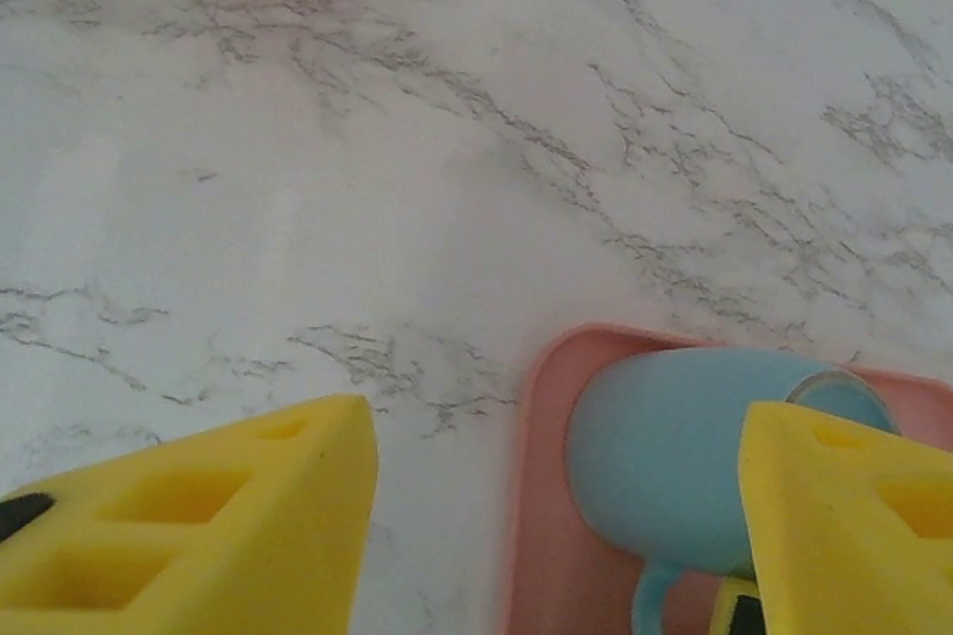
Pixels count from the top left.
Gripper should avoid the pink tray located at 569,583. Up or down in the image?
up
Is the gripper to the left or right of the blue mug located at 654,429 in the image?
left
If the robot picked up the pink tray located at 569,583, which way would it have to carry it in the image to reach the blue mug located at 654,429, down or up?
up
